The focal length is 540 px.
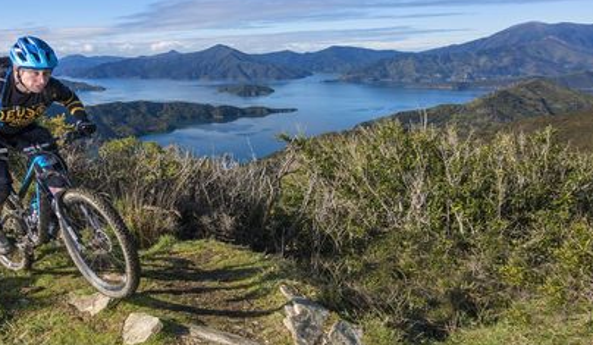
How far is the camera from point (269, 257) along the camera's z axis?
6.15m

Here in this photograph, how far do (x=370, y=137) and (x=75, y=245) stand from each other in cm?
622

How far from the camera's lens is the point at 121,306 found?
470cm

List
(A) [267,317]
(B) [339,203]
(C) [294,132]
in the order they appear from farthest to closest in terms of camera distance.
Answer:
(C) [294,132] > (B) [339,203] > (A) [267,317]

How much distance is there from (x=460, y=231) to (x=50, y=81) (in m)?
5.70

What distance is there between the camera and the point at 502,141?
9611 mm

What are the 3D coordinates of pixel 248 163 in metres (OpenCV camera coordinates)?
(-0.88, -0.16, 9.77)

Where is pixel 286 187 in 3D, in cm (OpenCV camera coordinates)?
(-18, 26, 951)

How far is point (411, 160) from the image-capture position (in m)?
9.02

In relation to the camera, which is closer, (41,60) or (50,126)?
(41,60)

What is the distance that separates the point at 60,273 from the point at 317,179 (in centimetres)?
460

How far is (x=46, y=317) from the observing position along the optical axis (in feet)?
15.2

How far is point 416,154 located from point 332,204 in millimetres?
1998

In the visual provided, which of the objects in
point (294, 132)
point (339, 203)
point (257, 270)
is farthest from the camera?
point (294, 132)

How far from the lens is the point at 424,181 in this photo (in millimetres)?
8658

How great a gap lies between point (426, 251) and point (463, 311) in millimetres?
1873

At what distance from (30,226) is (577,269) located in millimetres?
5901

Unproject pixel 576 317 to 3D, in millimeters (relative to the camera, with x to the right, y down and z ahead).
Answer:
(2531, 1325, 5046)

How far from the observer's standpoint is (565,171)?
9146 millimetres

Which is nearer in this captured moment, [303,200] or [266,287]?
[266,287]

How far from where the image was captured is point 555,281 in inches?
235

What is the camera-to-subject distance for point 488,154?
9.01m

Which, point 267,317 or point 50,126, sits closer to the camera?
point 267,317
